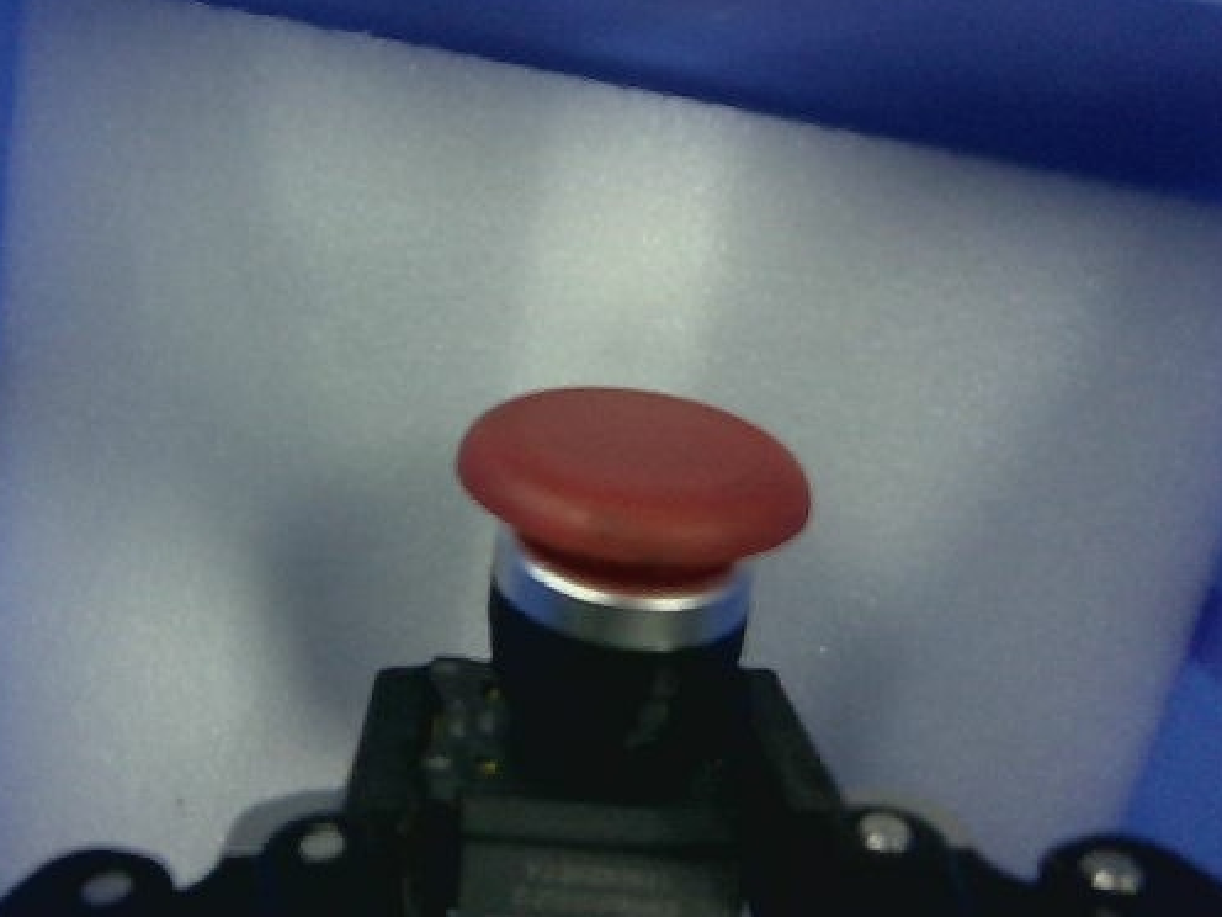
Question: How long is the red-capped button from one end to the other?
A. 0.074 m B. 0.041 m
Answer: B.

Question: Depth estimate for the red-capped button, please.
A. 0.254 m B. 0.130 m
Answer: B.

